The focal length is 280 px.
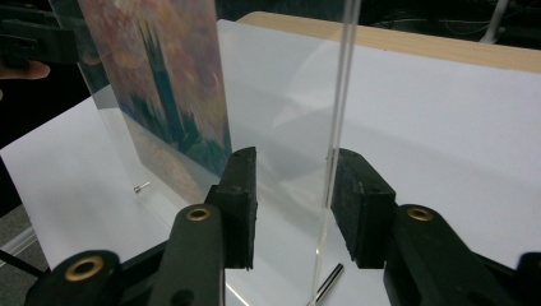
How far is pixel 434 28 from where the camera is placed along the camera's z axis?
161.2 cm

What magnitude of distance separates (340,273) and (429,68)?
11.99 inches

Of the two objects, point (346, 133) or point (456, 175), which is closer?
point (456, 175)

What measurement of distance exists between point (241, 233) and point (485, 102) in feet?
1.17

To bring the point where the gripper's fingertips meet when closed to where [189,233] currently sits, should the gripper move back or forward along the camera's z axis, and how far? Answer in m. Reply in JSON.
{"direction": "back", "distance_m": 0.052}

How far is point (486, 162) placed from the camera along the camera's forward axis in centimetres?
26.2

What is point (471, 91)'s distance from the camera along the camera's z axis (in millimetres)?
327

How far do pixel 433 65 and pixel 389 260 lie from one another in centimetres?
38.8

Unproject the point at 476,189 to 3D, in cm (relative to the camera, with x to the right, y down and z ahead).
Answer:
(18.5, 3.3, 24.7)

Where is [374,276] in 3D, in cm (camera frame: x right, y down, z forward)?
(8.2, 9.7, 21.6)

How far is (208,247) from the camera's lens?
0.06 meters

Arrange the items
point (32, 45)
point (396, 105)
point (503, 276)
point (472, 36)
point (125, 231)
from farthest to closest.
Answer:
1. point (472, 36)
2. point (396, 105)
3. point (125, 231)
4. point (32, 45)
5. point (503, 276)

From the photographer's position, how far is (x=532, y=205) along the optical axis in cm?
22.7

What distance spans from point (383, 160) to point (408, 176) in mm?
30

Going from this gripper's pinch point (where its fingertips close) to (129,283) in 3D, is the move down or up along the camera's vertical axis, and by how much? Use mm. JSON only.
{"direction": "down", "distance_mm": 22}

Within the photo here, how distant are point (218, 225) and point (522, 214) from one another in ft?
0.90

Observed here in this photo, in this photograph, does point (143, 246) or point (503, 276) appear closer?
point (503, 276)

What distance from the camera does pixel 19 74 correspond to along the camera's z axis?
0.23 m

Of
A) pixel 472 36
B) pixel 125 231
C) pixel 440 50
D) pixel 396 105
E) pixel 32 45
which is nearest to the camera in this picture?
pixel 32 45

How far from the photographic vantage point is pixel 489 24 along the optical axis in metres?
1.37

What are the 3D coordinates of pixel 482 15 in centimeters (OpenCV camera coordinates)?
(118.4, -76.2, 153.2)

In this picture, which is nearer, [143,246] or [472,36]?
[143,246]

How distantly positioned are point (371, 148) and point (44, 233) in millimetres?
380

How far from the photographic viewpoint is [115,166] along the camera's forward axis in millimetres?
368

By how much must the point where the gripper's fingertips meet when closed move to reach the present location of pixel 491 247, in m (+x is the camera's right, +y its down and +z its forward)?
(0.163, 0.067, 0.100)

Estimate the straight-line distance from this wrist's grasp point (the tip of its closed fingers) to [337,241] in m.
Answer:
0.15

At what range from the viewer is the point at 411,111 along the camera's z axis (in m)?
0.33
